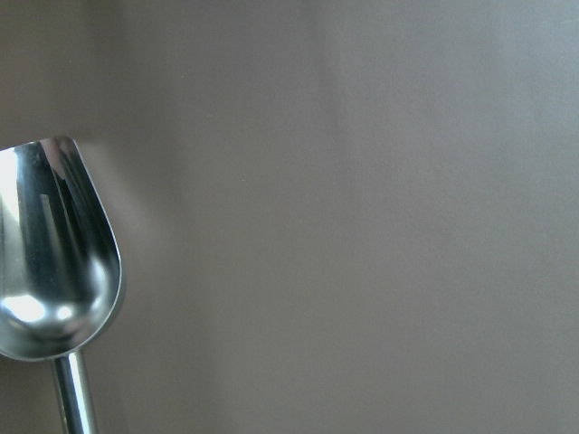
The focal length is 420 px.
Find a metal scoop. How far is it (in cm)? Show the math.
Pixel: (61, 271)
Edges: (61, 137), (61, 409)
Size in the image = 409 - 137 = 272 px
Physical size ≈ 17.6 cm
Depth = focal length * physical size / size in the image = 420 * 17.6 / 272 = 27.2 cm
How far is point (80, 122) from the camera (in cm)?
29.7
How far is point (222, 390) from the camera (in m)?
0.305
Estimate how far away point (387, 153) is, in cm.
30.8
